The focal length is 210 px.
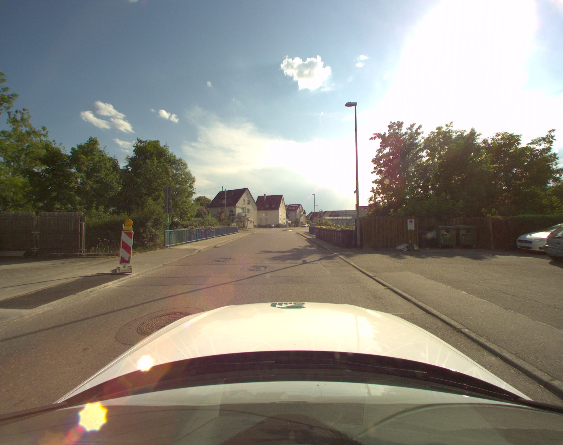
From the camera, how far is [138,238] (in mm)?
12117

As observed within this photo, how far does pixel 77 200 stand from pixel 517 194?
119 ft

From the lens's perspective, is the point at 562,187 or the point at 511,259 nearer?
the point at 511,259

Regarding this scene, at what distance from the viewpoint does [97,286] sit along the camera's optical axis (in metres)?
5.70

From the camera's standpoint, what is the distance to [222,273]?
22.6 feet

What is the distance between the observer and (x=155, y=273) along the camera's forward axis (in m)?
7.14

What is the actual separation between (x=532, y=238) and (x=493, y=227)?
1.94 m

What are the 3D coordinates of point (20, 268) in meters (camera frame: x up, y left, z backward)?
(-1.60, 9.13, -7.60)

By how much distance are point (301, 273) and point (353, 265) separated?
2.03 meters

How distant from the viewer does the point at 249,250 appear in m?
12.1

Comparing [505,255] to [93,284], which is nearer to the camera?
[93,284]

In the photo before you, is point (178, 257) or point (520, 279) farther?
point (178, 257)

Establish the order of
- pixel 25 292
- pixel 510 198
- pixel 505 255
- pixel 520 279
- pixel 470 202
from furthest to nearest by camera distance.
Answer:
pixel 510 198, pixel 470 202, pixel 505 255, pixel 520 279, pixel 25 292

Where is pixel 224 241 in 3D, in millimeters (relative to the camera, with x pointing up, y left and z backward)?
(-1526, 4555, -17100)

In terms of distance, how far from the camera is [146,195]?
63.2 ft

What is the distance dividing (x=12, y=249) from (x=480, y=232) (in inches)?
913

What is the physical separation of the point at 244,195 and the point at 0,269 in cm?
5733

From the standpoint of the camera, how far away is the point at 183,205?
86.3 feet

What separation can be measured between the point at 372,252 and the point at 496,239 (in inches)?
278

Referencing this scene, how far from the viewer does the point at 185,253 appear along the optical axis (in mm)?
11189

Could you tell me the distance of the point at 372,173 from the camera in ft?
78.0

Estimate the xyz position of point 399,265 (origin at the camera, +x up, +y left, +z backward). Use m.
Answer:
(-1.49, -4.13, -7.38)

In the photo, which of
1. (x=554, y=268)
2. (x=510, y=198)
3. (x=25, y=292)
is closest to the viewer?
(x=25, y=292)
